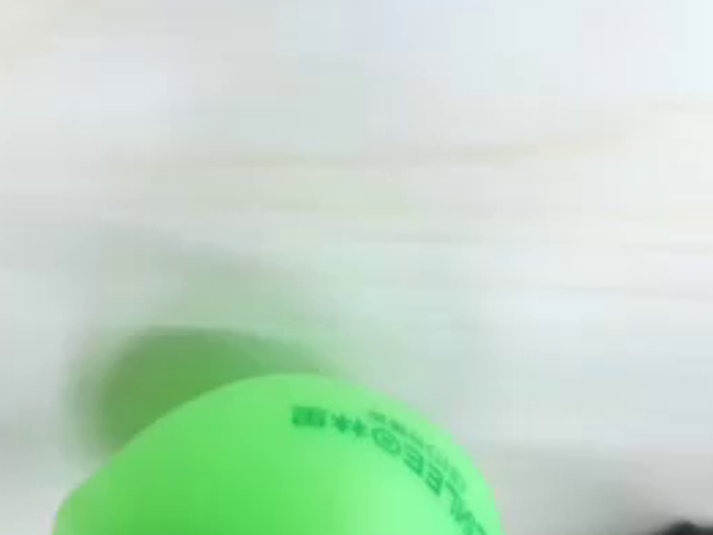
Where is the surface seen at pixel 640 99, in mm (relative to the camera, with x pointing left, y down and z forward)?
(-36, -21, 129)

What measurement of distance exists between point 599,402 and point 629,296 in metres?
0.018

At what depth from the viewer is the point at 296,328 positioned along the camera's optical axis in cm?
13.2

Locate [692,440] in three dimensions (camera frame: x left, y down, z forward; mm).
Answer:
(-53, 28, 155)

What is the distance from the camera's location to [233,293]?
0.418 ft

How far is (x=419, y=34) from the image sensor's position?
119 mm

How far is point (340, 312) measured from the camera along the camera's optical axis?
0.132 meters

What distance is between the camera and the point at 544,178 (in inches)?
5.14

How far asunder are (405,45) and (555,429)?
6.5cm

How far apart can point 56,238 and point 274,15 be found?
39mm

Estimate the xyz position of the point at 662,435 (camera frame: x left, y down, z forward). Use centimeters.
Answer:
(-4.8, 2.7, 15.4)

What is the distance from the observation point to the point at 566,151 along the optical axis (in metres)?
0.130

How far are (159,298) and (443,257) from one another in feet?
0.128

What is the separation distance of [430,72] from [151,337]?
5.0 cm

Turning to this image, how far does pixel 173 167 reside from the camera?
119mm

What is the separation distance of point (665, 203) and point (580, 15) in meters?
0.030

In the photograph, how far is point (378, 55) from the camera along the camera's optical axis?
119 millimetres

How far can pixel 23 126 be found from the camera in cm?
11.3
